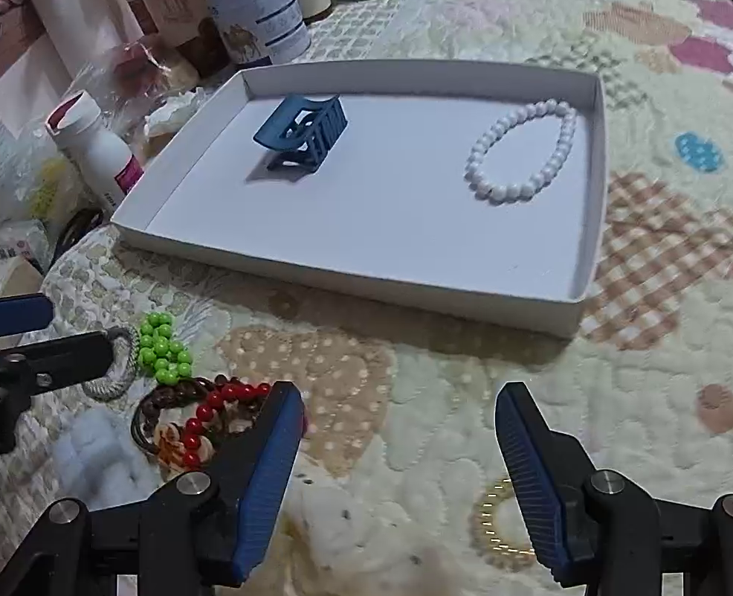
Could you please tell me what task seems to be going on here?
A gripper seems to be sorting hair accessories and bracelets into a shallow white box.

Depth estimate for the quilted patchwork cloth at <722, 271>, please.
Approximately 20.8 cm.

Is the surface at <602, 345> less than 10 cm out from the lens?
No.

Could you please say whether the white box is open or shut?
The white box is open.

I'm trying to figure out if the blue clip at <302, 138> or the shallow white tray at <592, 227> is closer to the camera. Which?
The shallow white tray.

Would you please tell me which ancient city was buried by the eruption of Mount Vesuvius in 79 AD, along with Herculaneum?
The city of Pompeii was buried by that eruption.

how far away is the surface at <473, 551> from the camera in this shot
Approximately 17.4 cm.

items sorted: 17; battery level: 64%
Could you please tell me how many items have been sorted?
17 items have been sorted.

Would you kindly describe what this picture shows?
Robot gripper fingers reach over a patterned quilt with beaded bracelets on it, beside a white box holding a blue hair claw and a white beaded bracelet.

